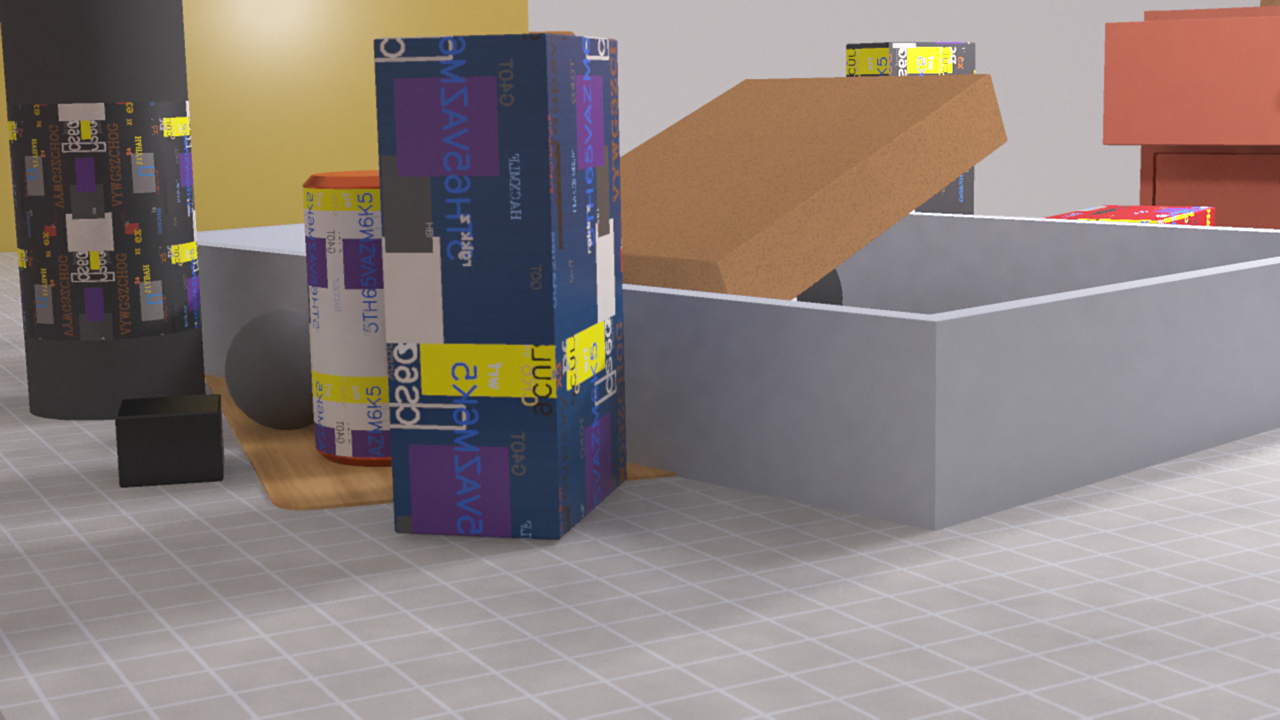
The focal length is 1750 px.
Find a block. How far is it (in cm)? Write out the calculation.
Location: (170, 440)
Edges: (116, 443), (222, 437)
Size in the image = sqrt((222 - 116)^2 + (443 - 437)^2) = 106 px
True size: about 4.2 cm
Depth = focal length * true size / size in the image = 1750 * 4.2 / 106 = 69.3 cm
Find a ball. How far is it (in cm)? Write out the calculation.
Location: (273, 370)
Edges: (265, 312), (271, 427)
Size in the image = sqrt((271 - 265)^2 + (427 - 312)^2) = 115 px
True size: about 5.3 cm
Depth = focal length * true size / size in the image = 1750 * 5.3 / 115 = 80.7 cm
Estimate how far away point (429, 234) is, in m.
0.605
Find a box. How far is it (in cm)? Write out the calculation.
Location: (501, 280)
Edges: (495, 34), (509, 537)
Size in the image = sqrt((509 - 495)^2 + (537 - 34)^2) = 503 px
True size: about 17.4 cm
Depth = focal length * true size / size in the image = 1750 * 17.4 / 503 = 60.5 cm
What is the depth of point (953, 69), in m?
1.160
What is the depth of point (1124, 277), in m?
0.992
